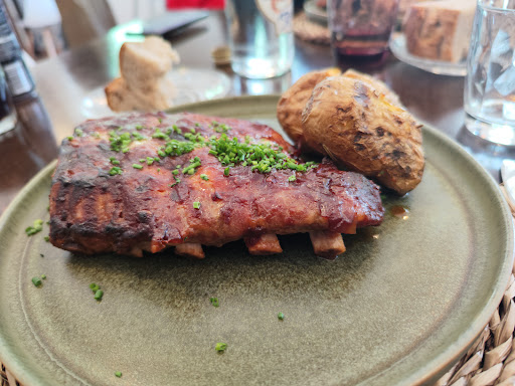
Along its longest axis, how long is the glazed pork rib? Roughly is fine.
About 18 cm

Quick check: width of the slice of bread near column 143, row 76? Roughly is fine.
About 6 cm

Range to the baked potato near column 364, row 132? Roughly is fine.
About 32 cm

